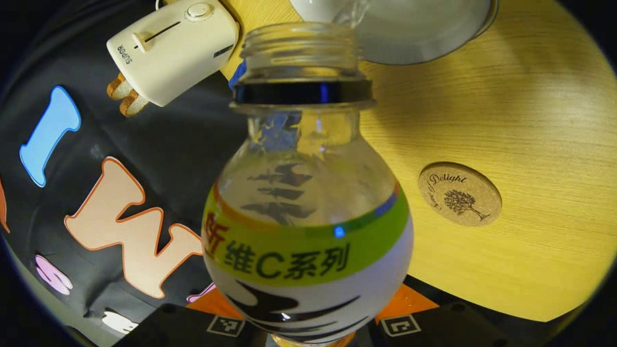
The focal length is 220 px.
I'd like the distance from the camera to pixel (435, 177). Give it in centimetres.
Roughly 18.3 cm.
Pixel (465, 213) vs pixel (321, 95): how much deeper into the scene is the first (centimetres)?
Roughly 12.2 cm.
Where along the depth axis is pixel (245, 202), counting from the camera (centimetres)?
Roughly 6.6 cm.
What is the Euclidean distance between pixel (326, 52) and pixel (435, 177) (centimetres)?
Roughly 17.5 cm.
